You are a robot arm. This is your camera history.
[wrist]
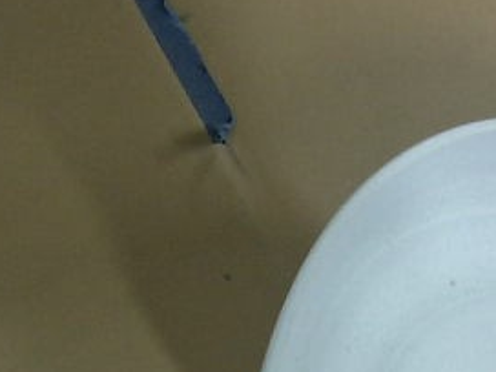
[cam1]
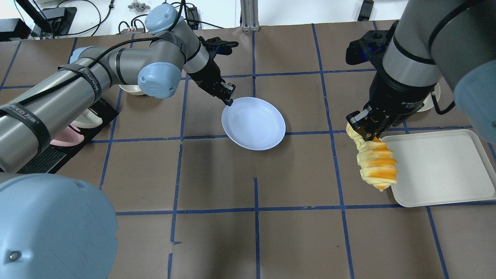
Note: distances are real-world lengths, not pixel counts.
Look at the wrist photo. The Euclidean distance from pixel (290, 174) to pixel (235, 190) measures 1.9 cm.
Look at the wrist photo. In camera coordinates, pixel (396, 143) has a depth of 28.5 cm.
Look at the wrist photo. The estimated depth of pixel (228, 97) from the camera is 26.1 cm.
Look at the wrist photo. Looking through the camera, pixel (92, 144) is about 24.3 cm away.
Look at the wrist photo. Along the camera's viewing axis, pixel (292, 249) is 26.7 cm out.
